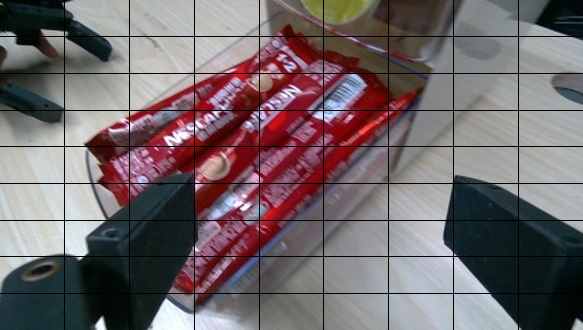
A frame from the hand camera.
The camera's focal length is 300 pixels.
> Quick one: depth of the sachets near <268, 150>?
About 158mm.
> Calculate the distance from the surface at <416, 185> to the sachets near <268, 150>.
About 122mm.
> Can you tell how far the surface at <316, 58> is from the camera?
About 194mm.
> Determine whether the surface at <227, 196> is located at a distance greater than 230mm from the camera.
No.
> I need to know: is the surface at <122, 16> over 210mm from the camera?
Yes.
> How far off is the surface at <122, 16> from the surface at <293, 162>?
About 383mm.
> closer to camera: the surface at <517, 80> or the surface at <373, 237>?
The surface at <373, 237>.
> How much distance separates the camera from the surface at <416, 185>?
About 218mm.
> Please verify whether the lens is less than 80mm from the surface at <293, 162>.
No.
